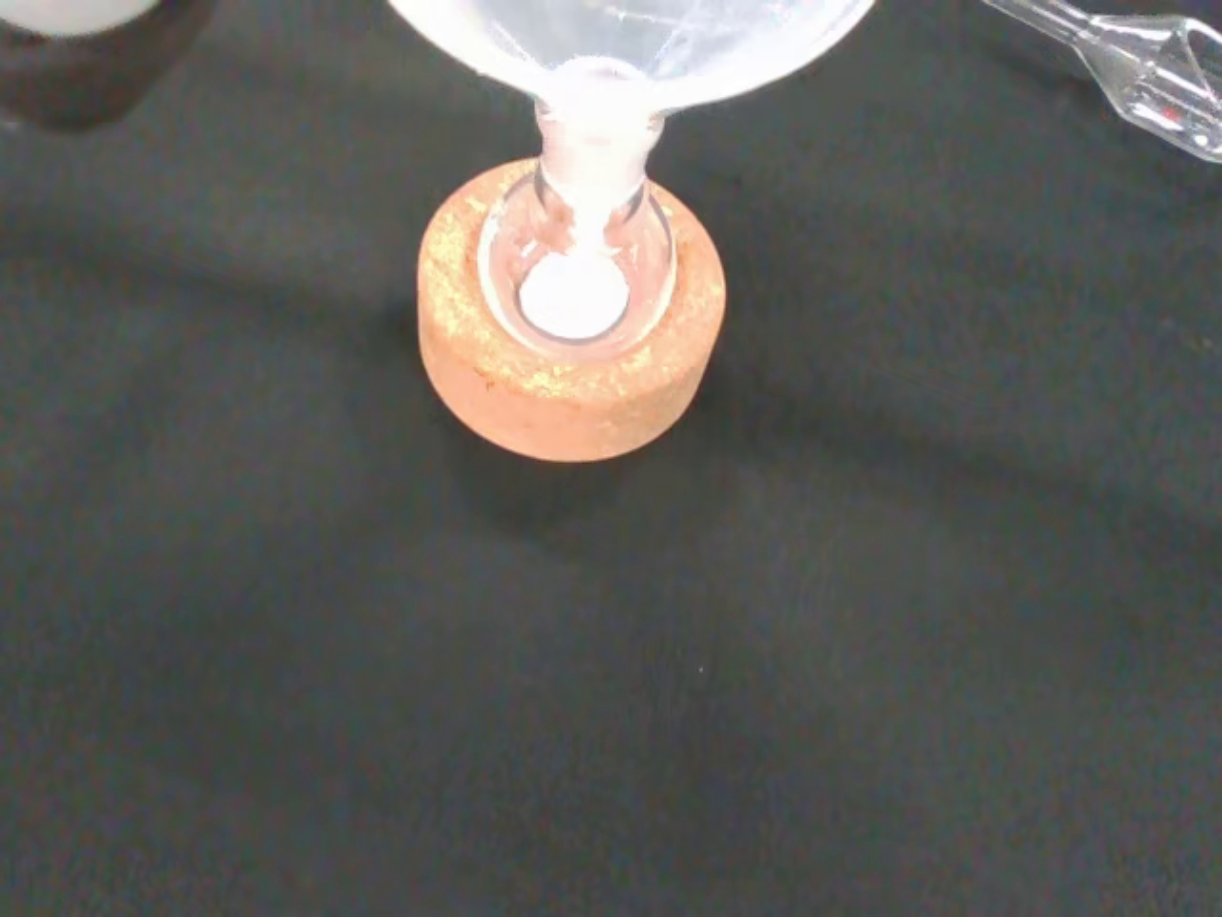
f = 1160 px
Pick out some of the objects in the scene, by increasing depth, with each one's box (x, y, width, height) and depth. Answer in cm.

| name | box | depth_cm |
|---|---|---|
| round cork stand | [418, 160, 308, 302] | 28.1 |
| clear round-bottom flask | [477, 101, 199, 260] | 28.1 |
| white round object | [519, 252, 111, 90] | 28.8 |

